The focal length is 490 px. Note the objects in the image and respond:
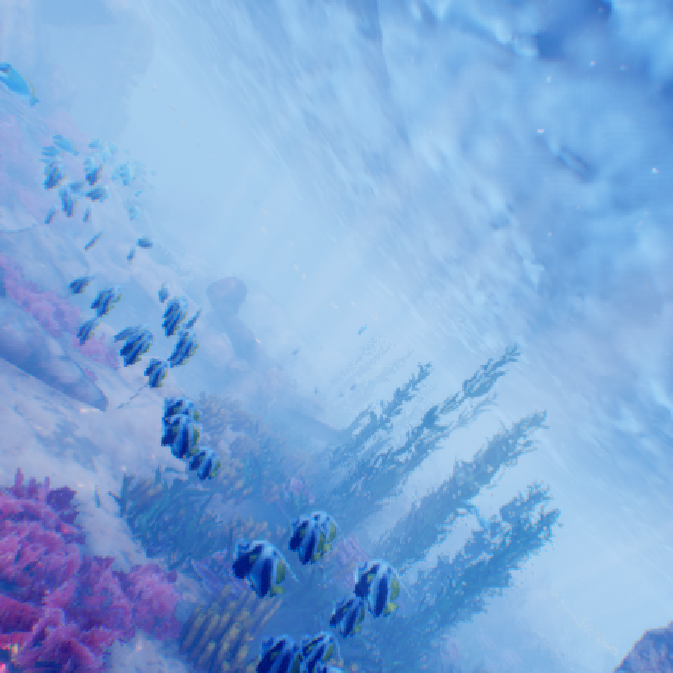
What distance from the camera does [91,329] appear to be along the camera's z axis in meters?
7.93

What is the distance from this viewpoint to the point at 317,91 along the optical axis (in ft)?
82.2

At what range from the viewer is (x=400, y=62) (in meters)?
16.3

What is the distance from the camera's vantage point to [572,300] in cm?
1796

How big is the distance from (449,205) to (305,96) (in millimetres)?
11340

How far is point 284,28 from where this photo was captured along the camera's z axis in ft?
74.5

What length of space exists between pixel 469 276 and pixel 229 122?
4051 cm

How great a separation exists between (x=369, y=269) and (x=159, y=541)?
44.1 metres

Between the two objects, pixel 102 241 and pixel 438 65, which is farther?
pixel 102 241

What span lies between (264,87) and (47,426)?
96.3 feet

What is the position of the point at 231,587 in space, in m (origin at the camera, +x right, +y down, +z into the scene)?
(-1.80, 4.40, 8.44)

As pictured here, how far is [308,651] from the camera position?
16.6 feet

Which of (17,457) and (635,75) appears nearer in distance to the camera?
(17,457)

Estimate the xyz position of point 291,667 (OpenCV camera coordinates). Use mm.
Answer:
(-432, 3309, 4717)

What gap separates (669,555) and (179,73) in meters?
69.1

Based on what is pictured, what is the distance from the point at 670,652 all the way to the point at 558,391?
796 inches

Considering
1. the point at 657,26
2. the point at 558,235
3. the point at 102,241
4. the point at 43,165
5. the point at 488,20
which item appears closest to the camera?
the point at 657,26

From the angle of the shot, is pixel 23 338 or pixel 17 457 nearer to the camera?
pixel 17 457

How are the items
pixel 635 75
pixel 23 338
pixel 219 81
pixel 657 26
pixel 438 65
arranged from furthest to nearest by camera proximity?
pixel 219 81 > pixel 438 65 > pixel 23 338 > pixel 635 75 > pixel 657 26

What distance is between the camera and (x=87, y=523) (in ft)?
27.1

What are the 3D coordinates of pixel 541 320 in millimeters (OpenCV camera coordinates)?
(9636, -705, 21887)

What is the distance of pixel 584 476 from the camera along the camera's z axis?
3836cm

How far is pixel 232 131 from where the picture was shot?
59050mm
